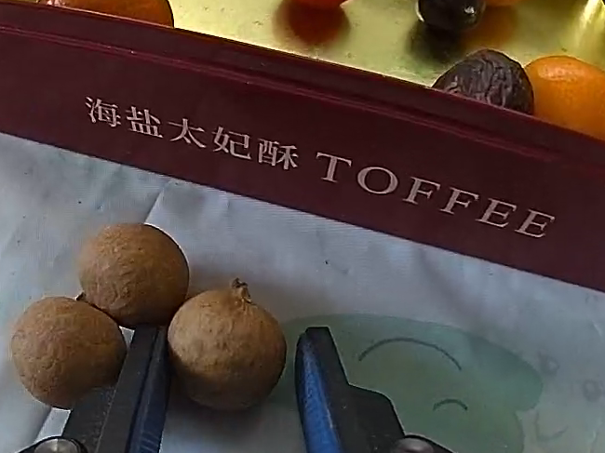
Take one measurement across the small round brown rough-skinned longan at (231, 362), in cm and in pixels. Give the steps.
True span ≈ 2.6 cm
Edges: (203, 291), (249, 407)
Apparent span = √((249 − 203)² + (407 − 291)²) = 125 px
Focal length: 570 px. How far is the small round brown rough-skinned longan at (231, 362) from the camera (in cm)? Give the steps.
Depth = focal length × true span / apparent span = 570 × 2.6 / 125 = 11.9 cm
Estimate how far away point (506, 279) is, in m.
0.140
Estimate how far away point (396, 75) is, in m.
0.185
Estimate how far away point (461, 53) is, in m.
0.193
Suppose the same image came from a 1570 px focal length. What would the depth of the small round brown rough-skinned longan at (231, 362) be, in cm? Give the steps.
Depth = focal length × true span / apparent span = 1570 × 2.6 / 125 = 32.7 cm
